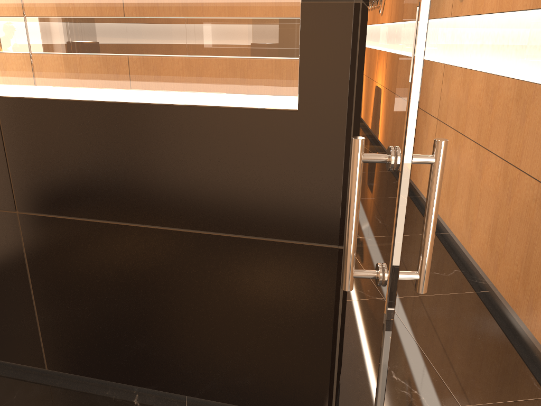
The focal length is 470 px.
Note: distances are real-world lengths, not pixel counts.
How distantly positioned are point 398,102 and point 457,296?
277 cm

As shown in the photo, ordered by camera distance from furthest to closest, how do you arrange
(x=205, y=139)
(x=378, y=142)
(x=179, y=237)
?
(x=179, y=237) → (x=205, y=139) → (x=378, y=142)

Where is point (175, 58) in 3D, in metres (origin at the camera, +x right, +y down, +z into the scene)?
(-0.35, -0.53, 1.73)

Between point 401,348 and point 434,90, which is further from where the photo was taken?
point 434,90

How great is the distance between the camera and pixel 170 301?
2.10m

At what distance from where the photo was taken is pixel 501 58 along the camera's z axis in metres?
3.18

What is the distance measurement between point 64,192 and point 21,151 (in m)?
0.25

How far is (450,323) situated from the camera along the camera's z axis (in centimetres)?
295

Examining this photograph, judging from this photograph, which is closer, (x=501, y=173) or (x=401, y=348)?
(x=401, y=348)

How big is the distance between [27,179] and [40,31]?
0.64 metres

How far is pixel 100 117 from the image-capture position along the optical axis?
1874 mm

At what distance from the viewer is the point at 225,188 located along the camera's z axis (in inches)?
72.9

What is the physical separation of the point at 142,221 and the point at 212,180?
0.38m

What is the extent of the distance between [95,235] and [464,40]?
3.35m

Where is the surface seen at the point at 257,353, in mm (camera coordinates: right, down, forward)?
(-60, 668, 2084)

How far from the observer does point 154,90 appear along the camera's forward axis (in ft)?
5.87

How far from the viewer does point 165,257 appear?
2028 mm

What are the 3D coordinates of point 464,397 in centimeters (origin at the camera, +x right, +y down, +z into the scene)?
(97, 98, 235)

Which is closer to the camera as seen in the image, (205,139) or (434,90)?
(205,139)

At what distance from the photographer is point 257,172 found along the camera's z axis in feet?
5.89

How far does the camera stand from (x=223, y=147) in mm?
1795

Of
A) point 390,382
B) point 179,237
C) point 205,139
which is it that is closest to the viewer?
point 205,139

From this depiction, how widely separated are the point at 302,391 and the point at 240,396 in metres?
0.31
